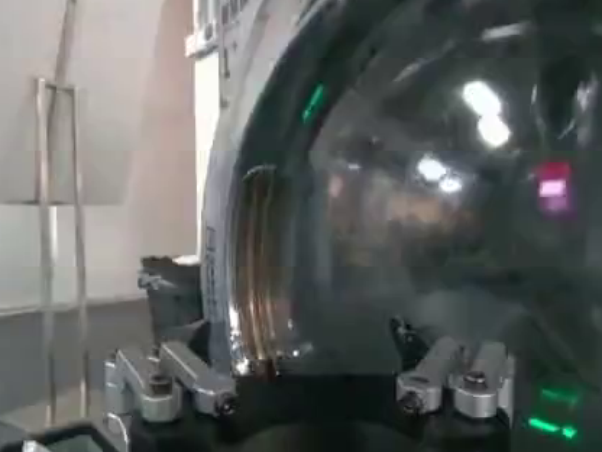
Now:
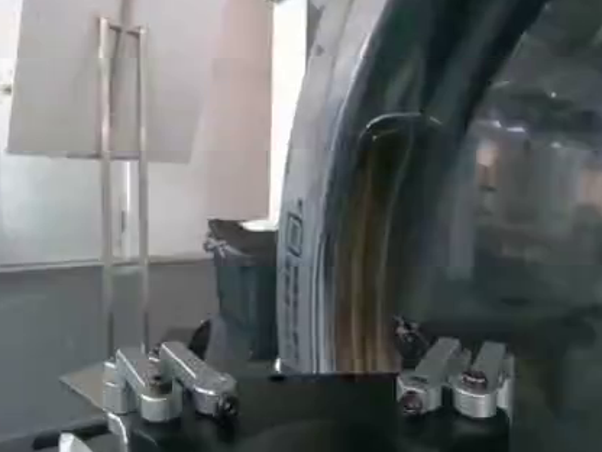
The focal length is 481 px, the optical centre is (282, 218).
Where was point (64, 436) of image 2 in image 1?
[27, 444]
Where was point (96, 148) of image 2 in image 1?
[35, 195]
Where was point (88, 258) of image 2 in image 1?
[17, 306]
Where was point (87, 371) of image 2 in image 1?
[28, 410]
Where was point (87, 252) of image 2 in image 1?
[14, 300]
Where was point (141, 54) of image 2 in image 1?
[75, 108]
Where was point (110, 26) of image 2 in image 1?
[47, 85]
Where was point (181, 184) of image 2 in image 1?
[111, 226]
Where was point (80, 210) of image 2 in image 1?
[6, 258]
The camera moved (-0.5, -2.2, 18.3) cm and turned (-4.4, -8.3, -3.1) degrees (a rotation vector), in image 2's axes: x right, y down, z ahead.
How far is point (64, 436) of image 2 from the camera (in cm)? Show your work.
In image 1: (27, 444)
Lens distortion: small
With the camera's turn undone = (27, 444) rotated by (4.4, 8.3, 3.1) degrees = (107, 377)
Parallax in y = 377 - 436 = -59 px
Pixels from centre = 377 - 218 = 159 px
Depth = (focal length * move down - pixels from centre * move ahead) / parallax = (481 * (-2.2) - 159 * 18.3) / (-59) = (-1058.2 - 2909.7) / (-59) = -3967.9 / (-59) = 67.3 cm
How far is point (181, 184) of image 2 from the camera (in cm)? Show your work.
In image 1: (111, 226)
Lens distortion: small
With the camera's turn undone = (111, 226) rotated by (4.4, 8.3, 3.1) degrees = (187, 182)
Parallax in x = 187 - 181 = 6 px, too small to triangulate
Estimated depth ~ 325.8 cm
